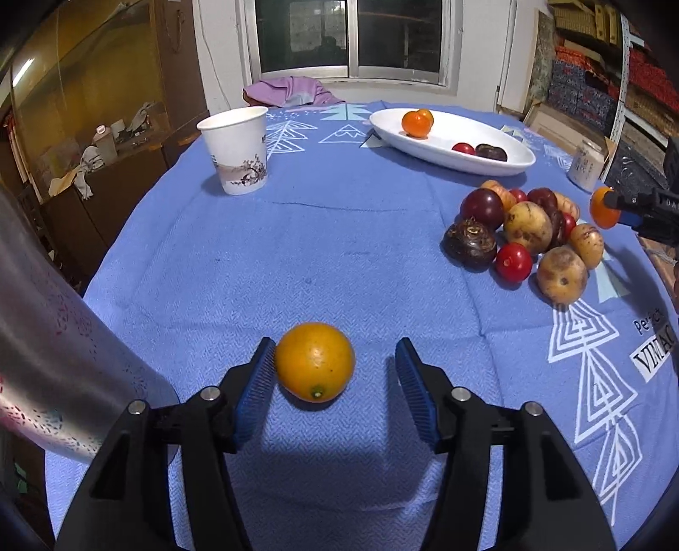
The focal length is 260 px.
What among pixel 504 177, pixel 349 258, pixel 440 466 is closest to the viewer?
pixel 440 466

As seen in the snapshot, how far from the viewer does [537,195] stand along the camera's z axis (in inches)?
8.04

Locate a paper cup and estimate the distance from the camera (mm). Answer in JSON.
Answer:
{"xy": [238, 148], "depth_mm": 213}

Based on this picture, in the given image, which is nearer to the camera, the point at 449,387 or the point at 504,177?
the point at 449,387

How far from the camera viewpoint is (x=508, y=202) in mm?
196

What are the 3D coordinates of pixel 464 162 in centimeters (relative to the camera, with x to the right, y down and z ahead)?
(14.1, -12.7, 24.1)

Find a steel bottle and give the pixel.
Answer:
(51,339)

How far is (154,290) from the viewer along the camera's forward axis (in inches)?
6.46

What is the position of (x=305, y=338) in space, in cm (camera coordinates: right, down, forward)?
(-1.2, 2.3, 9.8)

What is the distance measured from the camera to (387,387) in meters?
0.123

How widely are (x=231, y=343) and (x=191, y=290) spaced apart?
5.7 centimetres

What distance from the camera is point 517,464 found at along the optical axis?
0.044 meters

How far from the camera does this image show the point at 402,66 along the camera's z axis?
42.93 inches

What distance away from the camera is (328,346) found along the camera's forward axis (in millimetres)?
96

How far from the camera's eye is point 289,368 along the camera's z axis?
0.094 m

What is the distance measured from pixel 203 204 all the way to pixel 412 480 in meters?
0.287

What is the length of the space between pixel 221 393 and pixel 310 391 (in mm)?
36

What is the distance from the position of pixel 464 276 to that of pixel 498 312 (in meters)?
0.037

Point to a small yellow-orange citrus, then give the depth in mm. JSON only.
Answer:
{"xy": [315, 361], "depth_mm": 92}

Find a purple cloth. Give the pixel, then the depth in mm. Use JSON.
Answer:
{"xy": [289, 91], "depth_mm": 880}

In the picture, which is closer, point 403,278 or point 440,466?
point 440,466
